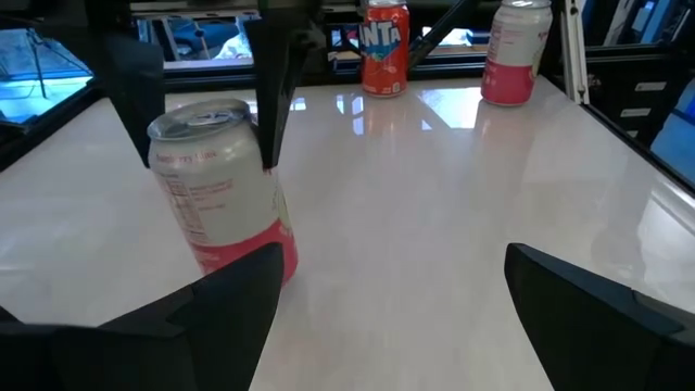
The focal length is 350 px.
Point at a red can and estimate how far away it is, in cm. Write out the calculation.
Location: (384, 33)
Endpoints: (362, 48), (407, 48)
Size in pixels = 407 − 362 = 45 px
Physical size ≈ 6.3 cm
Distance from the camera = focal length × physical size / size in pixels = 350 × 6.3 / 45 = 49.0 cm
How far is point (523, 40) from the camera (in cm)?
42.0
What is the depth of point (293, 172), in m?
0.38
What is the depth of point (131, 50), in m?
0.19
